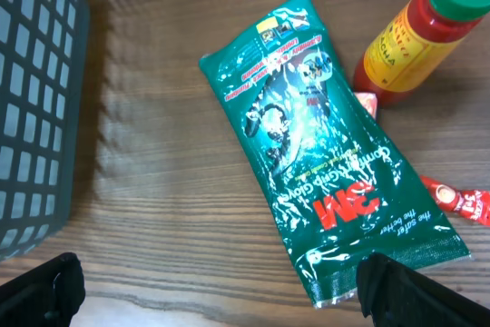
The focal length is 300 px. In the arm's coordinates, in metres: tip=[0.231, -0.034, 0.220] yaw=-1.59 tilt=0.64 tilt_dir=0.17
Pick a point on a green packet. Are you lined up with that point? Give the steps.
Green packet: at (354, 208)
Spot straight below the gripper: (253, 231)
Error right in the image ≈ 0.096 m
Error up in the image ≈ 0.025 m
Image right, in the arm's axes = (cos(yaw), sin(yaw)) = (cos(-1.59), sin(-1.59)) = (-0.019, -1.000)
Image up, in the arm's axes = (-sin(yaw), cos(yaw)) = (1.000, -0.019)
Move = error right × image right + error up × image up = 0.096 × (-0.019, -1.000) + 0.025 × (1.000, -0.019) = (0.023, -0.096) m
New position = tip + move = (0.231, -0.034) + (0.023, -0.096) = (0.254, -0.130) m
Distance to move = √(0.023² + (-0.096)²) = 0.099 m
Lined up (within 0.02 m)? 0.099 ≥ 0.02, so no
